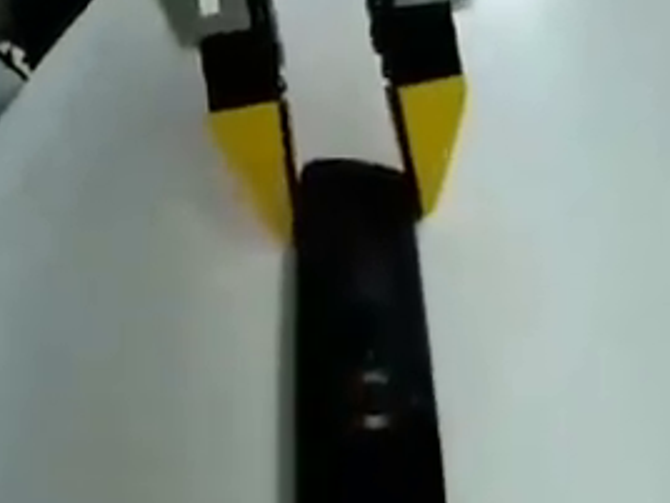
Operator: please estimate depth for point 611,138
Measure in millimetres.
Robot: About 210 millimetres from the camera.
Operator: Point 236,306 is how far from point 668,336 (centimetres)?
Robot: approx 14.6 centimetres
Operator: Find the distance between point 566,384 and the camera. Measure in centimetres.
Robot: 14.6 centimetres.
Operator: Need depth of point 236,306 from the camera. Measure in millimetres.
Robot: I'd estimate 167 millimetres.
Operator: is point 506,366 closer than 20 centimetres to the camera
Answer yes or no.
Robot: Yes
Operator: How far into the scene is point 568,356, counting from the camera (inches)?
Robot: 6.0 inches.
